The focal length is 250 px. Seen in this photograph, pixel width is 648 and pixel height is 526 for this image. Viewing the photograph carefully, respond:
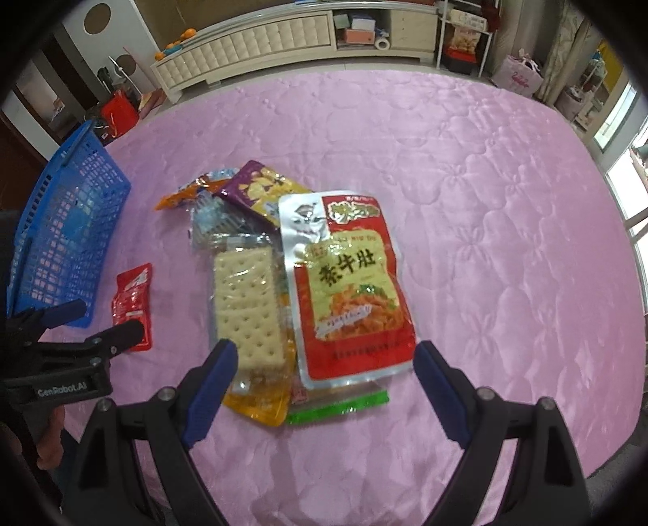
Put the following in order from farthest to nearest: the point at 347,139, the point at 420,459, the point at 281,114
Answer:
the point at 281,114
the point at 347,139
the point at 420,459

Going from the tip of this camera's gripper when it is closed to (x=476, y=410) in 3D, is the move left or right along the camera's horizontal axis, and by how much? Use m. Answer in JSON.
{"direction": "right", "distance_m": 0.050}

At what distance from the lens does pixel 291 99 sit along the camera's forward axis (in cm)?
28.4

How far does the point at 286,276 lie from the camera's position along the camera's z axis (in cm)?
17.8

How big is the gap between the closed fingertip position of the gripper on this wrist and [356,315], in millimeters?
33

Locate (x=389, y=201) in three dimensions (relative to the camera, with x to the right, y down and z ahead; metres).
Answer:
(0.058, -0.067, 0.213)

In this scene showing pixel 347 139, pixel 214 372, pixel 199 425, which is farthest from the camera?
pixel 347 139

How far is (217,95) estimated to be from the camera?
324 millimetres

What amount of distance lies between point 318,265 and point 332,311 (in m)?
0.033

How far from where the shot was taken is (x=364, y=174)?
225 millimetres

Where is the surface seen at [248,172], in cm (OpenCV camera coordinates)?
(-7.0, -9.4, 20.8)

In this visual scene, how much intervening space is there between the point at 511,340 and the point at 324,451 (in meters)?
0.175

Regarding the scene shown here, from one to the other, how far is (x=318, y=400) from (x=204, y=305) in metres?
0.126

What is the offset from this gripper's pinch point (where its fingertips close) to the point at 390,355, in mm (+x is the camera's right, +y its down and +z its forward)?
(41, 16, 22)

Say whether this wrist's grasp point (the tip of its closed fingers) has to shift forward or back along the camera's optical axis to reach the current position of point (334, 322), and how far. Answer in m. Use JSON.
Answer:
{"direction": "forward", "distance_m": 0.025}

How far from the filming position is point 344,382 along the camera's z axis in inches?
5.83

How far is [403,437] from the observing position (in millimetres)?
149

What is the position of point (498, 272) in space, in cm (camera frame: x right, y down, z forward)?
(15.2, -0.2, 18.0)

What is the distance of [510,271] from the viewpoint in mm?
179

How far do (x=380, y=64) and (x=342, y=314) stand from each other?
1515 mm

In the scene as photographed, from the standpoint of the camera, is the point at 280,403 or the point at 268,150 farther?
the point at 268,150

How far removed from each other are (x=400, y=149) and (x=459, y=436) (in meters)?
0.257

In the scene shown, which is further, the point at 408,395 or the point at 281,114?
the point at 281,114

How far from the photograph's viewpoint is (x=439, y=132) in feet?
0.779

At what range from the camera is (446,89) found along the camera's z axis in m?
0.268

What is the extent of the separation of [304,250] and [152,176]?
0.932ft
